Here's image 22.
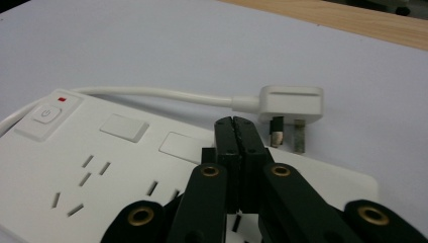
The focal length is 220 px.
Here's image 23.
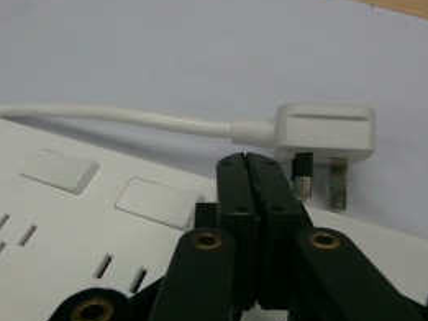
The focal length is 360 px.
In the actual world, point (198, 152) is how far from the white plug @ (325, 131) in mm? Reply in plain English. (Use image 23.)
From point (198, 152) to the white plug @ (325, 131) it is 62 mm.
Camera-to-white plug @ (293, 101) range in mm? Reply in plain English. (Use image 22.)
In camera coordinates, the white plug @ (293, 101) has a depth of 122 mm.
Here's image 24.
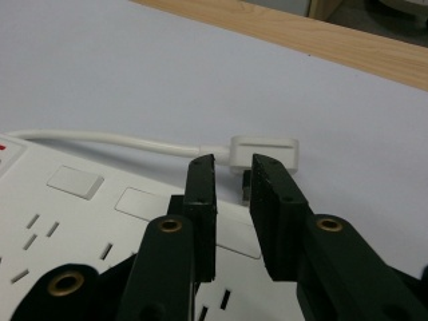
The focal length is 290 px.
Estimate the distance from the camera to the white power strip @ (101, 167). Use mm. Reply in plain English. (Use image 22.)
From the lens, the white power strip @ (101, 167) is about 119 mm away.
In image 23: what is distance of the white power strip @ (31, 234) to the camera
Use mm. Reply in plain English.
The white power strip @ (31, 234) appears at a camera distance of 120 mm.
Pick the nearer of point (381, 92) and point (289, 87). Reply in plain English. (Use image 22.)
Looking at point (381, 92) and point (289, 87), the camera sits closer to point (289, 87).
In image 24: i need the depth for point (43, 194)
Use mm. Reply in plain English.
Point (43, 194) appears at a camera distance of 150 mm.
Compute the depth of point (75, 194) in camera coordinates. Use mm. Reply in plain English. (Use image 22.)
The camera sees point (75, 194) at a depth of 111 mm.
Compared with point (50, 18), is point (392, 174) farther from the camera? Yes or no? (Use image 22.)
No
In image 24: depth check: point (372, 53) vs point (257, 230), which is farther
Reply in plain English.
Of point (372, 53) and point (257, 230), the more distant from the viewpoint is point (372, 53).
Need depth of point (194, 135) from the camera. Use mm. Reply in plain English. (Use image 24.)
By my estimate, point (194, 135) is 201 mm from the camera.
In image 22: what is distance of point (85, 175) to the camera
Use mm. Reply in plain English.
Point (85, 175) lies at roughly 117 mm from the camera.
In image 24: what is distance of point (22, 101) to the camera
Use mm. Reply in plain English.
From the lens, point (22, 101) is about 238 mm away.
